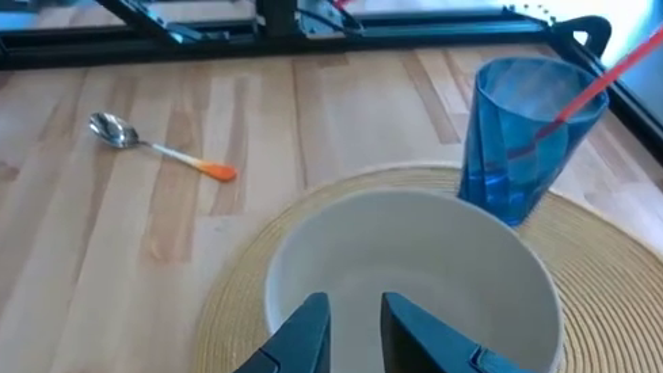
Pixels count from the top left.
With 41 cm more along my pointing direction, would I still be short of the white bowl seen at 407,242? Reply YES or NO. NO
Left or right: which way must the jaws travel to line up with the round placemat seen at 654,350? right
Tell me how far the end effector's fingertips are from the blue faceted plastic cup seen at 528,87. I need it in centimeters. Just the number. 31.2
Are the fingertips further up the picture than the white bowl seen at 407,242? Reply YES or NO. NO
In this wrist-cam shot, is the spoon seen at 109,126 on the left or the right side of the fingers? left
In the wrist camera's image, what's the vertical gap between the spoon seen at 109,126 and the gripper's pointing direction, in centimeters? up by 0.9
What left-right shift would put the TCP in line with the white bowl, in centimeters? right by 5.2
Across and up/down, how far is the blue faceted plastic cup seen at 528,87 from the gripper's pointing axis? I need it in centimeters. right by 15.1; up by 4.8
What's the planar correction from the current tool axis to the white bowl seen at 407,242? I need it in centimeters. right by 5.2; down by 5.8
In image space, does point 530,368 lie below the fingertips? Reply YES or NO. YES
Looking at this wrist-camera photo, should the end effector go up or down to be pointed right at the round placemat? down
